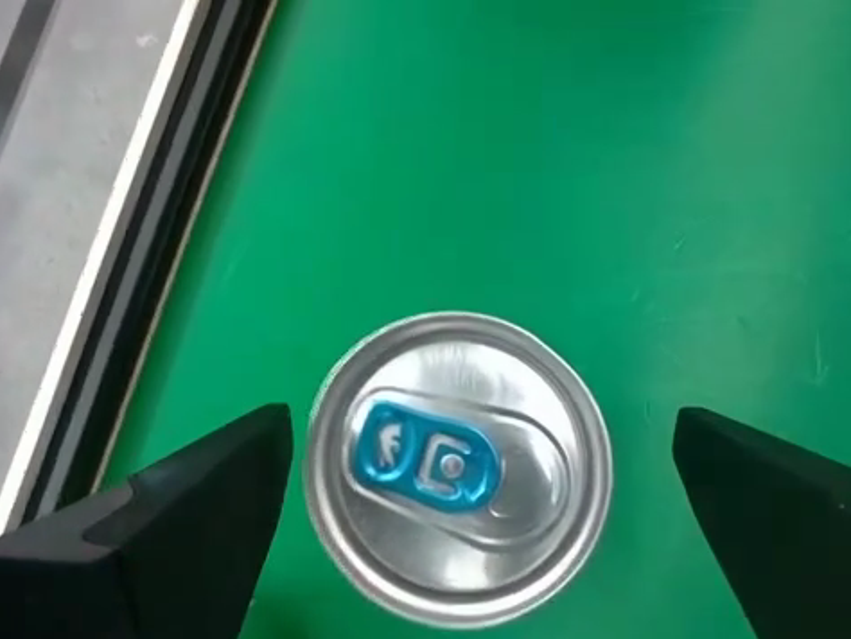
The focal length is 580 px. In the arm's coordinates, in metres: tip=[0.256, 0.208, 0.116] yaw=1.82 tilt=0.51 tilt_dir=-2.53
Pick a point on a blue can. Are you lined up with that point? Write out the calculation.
Blue can: at (460, 476)
Going straight down, the gripper lands at: (486, 429)
Offset right in the image ~ -0.003 m
Offset up in the image ~ -0.007 m
Image right, in the arm's axes = (cos(yaw), sin(yaw)) = (cos(1.82), sin(1.82)) = (-0.247, 0.969)
Image up, in the arm's axes = (-sin(yaw), cos(yaw)) = (-0.969, -0.247)
Move = offset right * image right + offset up * image up = -0.003 * (-0.247, 0.969) + (-0.007) * (-0.969, -0.247) = (0.008, -0.001) m
Goal = tip + move = (0.256, 0.208) + (0.008, -0.001) = (0.264, 0.207) m
Length of the move = sqrt(0.008**2 + (-0.001)**2) = 0.008 m
Lined up (within 0.02 m)? 0.008 < 0.02, so yes
